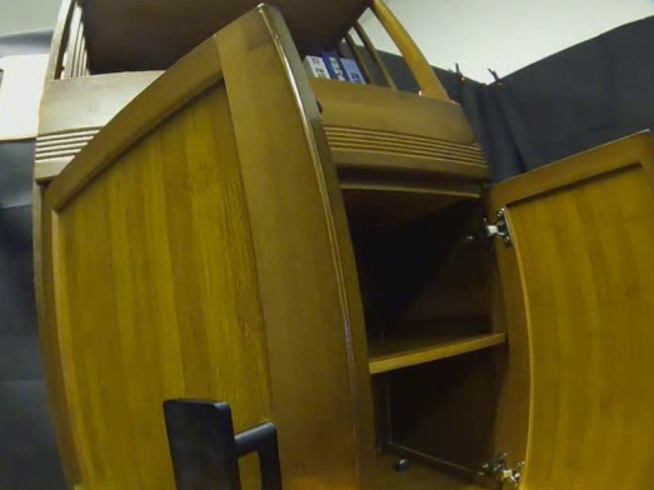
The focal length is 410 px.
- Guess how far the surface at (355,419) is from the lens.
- 4.9 in
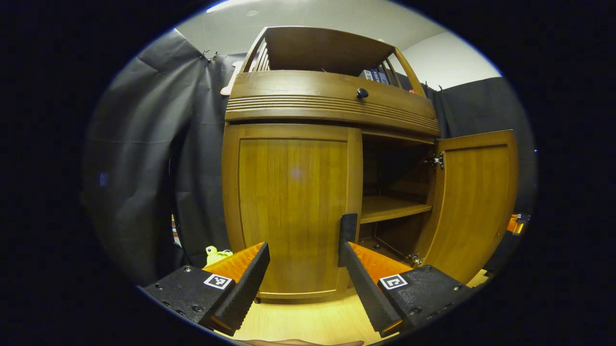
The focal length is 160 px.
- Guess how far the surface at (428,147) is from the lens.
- 13.7 in
